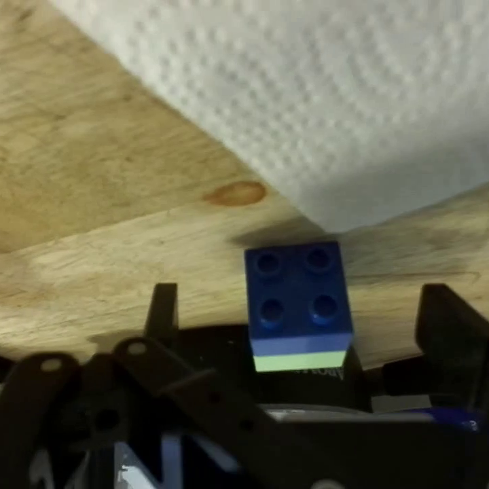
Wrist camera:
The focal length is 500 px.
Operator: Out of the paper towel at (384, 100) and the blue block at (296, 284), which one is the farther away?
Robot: blue block
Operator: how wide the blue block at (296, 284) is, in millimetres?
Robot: 31
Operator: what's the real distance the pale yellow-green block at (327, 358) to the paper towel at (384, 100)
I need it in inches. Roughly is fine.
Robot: 4
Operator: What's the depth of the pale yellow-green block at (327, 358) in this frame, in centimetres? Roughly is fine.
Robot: 18
